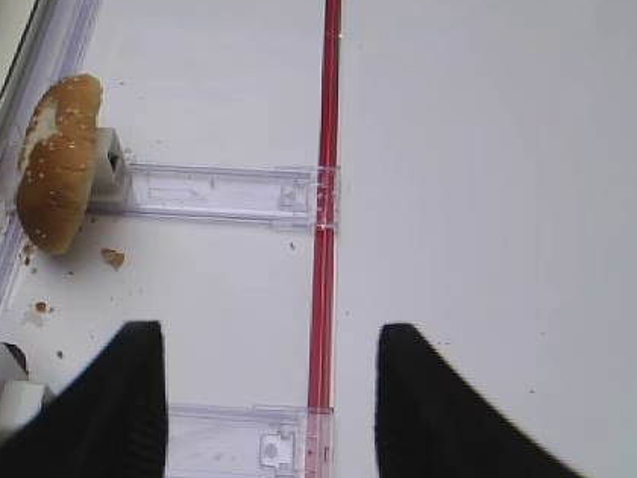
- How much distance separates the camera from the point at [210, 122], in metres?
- 0.431 m
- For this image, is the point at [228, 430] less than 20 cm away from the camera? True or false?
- false
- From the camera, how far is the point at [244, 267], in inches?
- 15.0 in
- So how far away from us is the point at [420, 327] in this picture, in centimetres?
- 37.1 cm
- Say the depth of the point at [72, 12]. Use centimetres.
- 47.4 cm
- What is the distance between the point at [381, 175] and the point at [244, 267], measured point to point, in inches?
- 3.8 in
